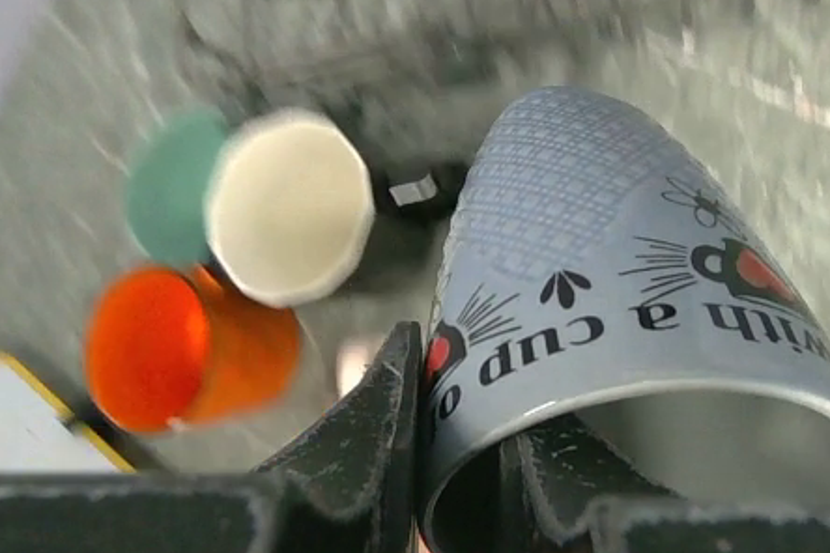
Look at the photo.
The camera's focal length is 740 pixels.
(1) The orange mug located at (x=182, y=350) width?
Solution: About 7.5 cm
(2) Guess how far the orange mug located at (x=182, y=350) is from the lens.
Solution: About 44.3 cm
